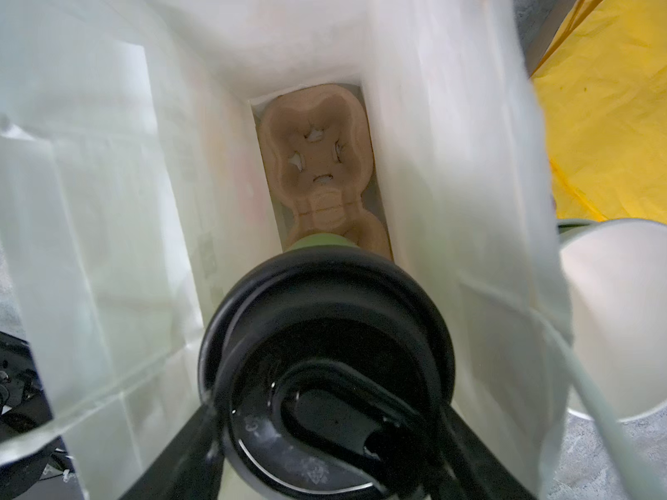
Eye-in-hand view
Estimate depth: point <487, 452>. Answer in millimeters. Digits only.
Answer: 64
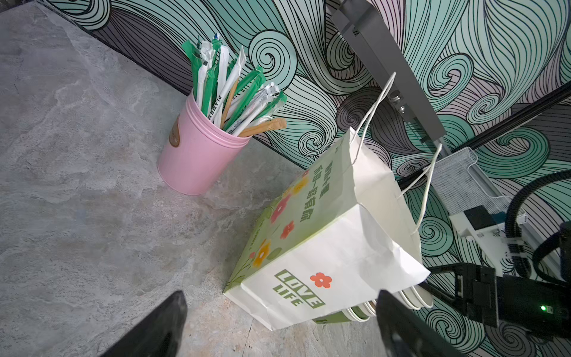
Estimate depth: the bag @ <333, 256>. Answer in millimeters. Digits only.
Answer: 218
